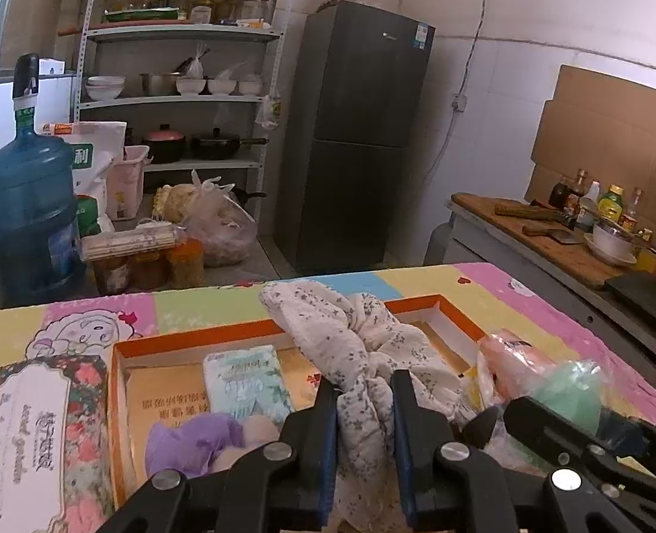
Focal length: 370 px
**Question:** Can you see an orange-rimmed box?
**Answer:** Yes.

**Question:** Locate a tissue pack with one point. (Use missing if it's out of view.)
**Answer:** (247, 377)

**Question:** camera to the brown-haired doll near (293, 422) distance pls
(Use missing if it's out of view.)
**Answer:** missing

